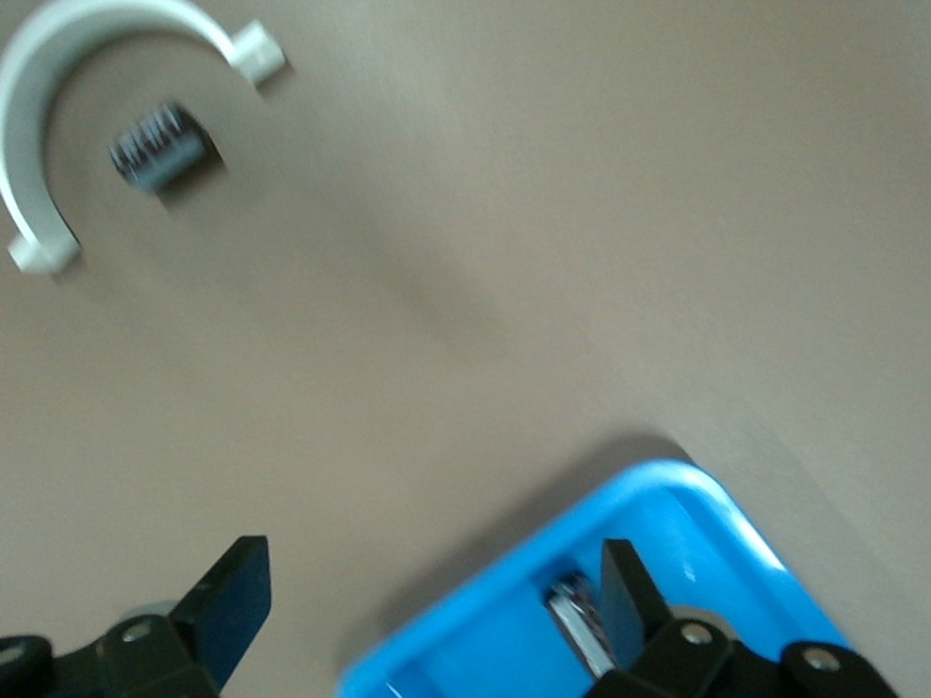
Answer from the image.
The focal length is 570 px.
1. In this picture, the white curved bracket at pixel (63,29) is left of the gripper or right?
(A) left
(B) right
A
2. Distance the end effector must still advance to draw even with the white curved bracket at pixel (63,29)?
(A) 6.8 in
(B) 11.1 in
A
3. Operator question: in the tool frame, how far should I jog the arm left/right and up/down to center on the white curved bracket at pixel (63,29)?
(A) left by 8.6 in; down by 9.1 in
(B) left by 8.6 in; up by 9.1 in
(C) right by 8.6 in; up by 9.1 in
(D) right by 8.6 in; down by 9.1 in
B
